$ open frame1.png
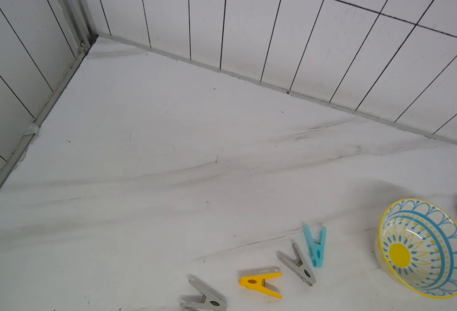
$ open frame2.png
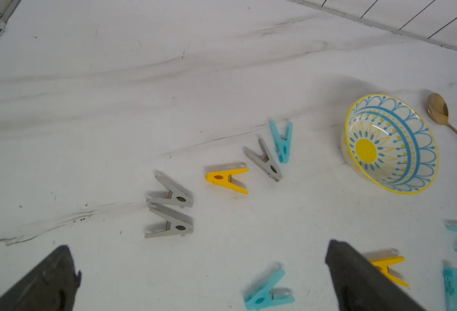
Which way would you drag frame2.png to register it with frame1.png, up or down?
down

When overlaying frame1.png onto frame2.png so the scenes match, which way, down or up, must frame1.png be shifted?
up

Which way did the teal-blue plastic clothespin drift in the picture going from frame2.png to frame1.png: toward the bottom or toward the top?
toward the bottom

